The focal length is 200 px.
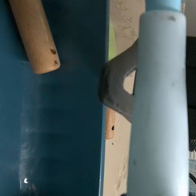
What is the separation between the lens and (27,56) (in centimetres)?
19.0

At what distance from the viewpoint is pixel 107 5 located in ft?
0.58

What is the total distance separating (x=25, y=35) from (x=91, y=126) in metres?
0.09

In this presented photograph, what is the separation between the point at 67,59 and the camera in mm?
200

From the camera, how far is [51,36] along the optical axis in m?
0.19

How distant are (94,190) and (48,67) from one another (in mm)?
108

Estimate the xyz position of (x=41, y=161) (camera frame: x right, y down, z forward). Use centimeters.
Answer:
(-4.7, 5.3, 21.7)

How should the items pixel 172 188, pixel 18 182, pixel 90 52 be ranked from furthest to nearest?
pixel 18 182 → pixel 90 52 → pixel 172 188

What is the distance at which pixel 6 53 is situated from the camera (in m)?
0.19

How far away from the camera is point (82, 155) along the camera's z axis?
0.653ft

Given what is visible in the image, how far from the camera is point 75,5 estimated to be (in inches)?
7.50

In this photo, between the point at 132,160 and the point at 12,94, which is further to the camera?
the point at 12,94

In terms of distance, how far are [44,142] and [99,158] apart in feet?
0.18

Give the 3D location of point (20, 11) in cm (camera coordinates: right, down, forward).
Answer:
(-5.8, -6.5, 17.7)

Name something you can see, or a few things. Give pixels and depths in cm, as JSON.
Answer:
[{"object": "wooden handle", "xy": [27, 17], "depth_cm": 17.9}]

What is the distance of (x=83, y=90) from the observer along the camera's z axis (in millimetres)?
195

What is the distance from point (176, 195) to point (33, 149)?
0.17 m
